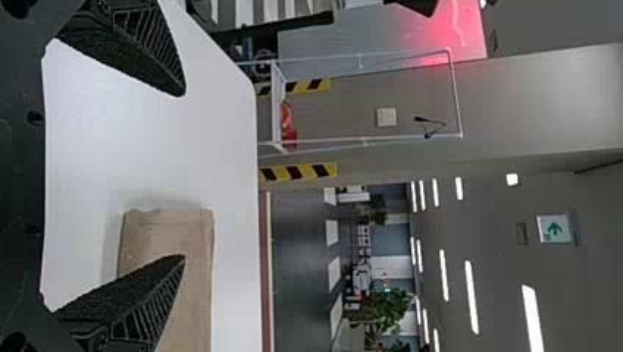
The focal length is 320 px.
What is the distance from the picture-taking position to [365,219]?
12.36m

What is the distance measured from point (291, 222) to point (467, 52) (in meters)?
2.74

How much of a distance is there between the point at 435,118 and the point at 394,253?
1066.6 centimetres

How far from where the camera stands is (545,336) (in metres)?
3.27

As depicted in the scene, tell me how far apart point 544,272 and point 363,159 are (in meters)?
2.55

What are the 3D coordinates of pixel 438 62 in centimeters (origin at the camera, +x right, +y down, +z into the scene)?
(88.1, -78.3, 219.9)

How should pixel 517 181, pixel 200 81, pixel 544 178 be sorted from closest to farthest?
pixel 200 81 < pixel 544 178 < pixel 517 181

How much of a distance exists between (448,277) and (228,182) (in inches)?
320.31

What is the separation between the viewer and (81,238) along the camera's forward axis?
25.5 cm

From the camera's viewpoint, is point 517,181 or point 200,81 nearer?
point 200,81

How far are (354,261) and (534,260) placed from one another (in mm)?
8443

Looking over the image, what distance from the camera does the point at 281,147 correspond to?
208.2cm

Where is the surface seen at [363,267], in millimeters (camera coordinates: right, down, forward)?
(1699, 3047, 10400)

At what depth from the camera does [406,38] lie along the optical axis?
264.1 cm

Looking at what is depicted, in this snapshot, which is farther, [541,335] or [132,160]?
[541,335]

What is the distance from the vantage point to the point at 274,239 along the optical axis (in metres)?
3.42

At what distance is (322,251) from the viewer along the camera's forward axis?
6.03 m

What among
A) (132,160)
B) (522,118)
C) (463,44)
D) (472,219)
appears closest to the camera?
(132,160)

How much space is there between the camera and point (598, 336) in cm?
249.7

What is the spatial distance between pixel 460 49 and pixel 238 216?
8.581ft

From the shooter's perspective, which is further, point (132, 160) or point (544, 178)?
point (544, 178)

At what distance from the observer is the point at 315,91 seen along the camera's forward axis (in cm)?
230.3

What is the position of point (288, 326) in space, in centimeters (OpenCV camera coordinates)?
(-26.6, 176.0, 367.0)
